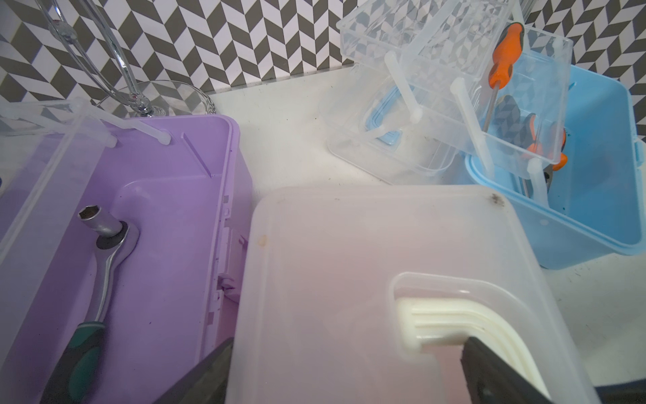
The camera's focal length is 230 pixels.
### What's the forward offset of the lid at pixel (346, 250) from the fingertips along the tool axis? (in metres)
0.032

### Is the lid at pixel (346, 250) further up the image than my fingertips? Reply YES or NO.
YES

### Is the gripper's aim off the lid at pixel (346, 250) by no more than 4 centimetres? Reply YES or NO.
YES

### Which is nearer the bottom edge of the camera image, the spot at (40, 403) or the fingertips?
the spot at (40, 403)

